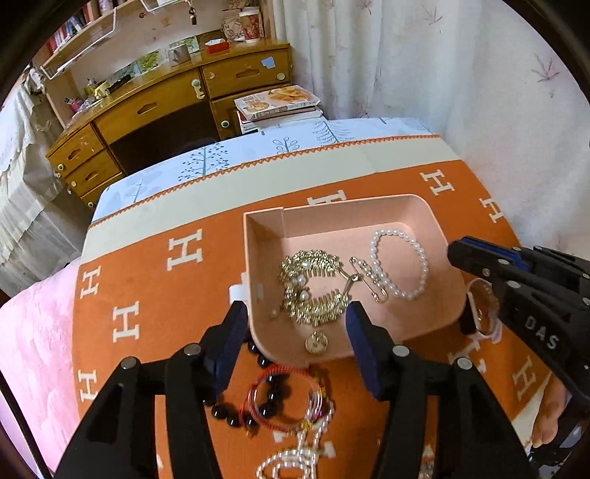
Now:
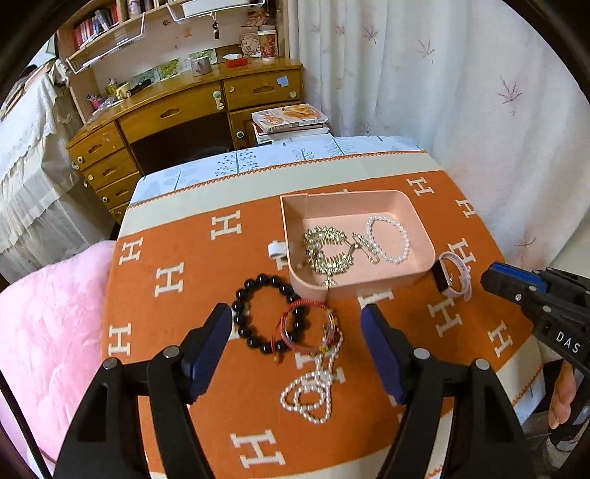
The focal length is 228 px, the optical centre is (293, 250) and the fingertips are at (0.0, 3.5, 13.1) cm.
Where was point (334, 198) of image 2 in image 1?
[323, 210]
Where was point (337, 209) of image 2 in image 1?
[329, 223]
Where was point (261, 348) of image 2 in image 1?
[229, 421]
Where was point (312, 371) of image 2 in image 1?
[293, 448]
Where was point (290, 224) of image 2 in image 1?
[264, 248]
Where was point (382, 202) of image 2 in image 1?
[392, 209]
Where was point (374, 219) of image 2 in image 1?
[381, 234]
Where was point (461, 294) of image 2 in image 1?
[490, 336]
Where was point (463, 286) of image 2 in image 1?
[492, 325]
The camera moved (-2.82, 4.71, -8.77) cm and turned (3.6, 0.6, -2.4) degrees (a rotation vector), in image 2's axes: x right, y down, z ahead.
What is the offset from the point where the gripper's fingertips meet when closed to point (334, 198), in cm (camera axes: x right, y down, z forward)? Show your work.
Same point in image 1: (323, 210)
Lens distortion: small
With the camera's turn undone = (323, 210) rotated by (-3.6, -0.6, 2.4) degrees = (322, 226)
Disparity in y = 226 − 198 = 28 px
Pixels from centre = 226 − 250 = -24 px
Depth = (focal length × move down − pixels from centre × move ahead) ÷ disparity = (228 × 4.71 − (-24) × (-8.77)) ÷ 28 = (1073.88 − 210.48) ÷ 28 = 863.4 ÷ 28 = 30.8 cm
Right of the camera ≈ 5.7 cm
Down from the camera ≈ -7.2 cm
Offset = (right, down, depth) − fingertips = (5.7, -7.2, 30.8) − (0.0, 3.5, 13.1) = (5.7, -10.7, 17.7) cm
If I closed now, would that point be between the fingertips? no
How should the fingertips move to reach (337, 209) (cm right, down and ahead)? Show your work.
Same point in image 1: (329, 223)
Lens distortion: small
With the camera's turn undone = (329, 223) rotated by (-3.6, -0.6, 2.4) degrees = (327, 239)
Disparity in y = 239 − 209 = 30 px
Pixels from centre = 239 − 250 = -11 px
Depth = (focal length × move down − pixels from centre × move ahead) ÷ disparity = (228 × 4.71 − (-11) × (-8.77)) ÷ 30 = (1073.88 − 96.47) ÷ 30 = 977.41 ÷ 30 = 32.6 cm
Right of the camera = (x − centre x) × depth ÷ focal length = (337 − 293) × 32.6 ÷ 228 = 6.3 cm
Down from the camera = (y − centre y) × depth ÷ focal length = (209 − 250) × 32.6 ÷ 228 = -5.9 cm
Offset = (right, down, depth) − fingertips = (6.3, -5.9, 32.6) − (0.0, 3.5, 13.1) = (6.3, -9.4, 19.5) cm
If I closed now, would that point be between the fingertips? no
